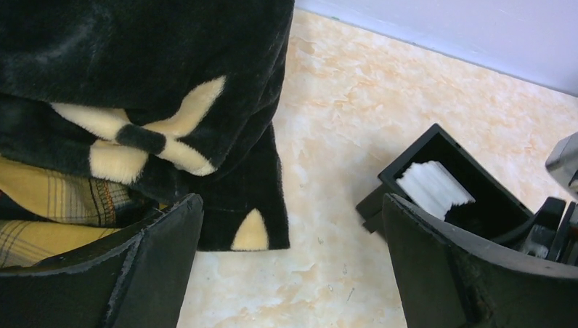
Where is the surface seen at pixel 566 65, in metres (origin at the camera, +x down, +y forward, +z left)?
(-0.201, 0.625, -0.563)

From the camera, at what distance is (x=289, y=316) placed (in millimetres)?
285

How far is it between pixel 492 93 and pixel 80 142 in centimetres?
63.2

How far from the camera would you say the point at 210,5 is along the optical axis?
189mm

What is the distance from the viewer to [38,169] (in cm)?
18.4

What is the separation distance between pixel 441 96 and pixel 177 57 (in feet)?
1.477

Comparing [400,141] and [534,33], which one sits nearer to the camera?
[400,141]

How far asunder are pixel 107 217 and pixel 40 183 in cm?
4.1

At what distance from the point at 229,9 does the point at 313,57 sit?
264mm

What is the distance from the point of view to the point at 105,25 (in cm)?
16.2

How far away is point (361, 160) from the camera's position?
393 mm

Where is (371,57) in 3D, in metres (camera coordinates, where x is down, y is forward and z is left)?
(-0.168, 0.494, -0.131)

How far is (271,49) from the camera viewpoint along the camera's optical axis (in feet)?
0.803

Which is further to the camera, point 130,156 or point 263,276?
point 263,276

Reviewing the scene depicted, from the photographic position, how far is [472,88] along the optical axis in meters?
0.549

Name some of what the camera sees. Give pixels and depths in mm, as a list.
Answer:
- yellow plaid cloth (43,213): 178 mm

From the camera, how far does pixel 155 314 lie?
100 mm

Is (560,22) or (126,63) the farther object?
(560,22)
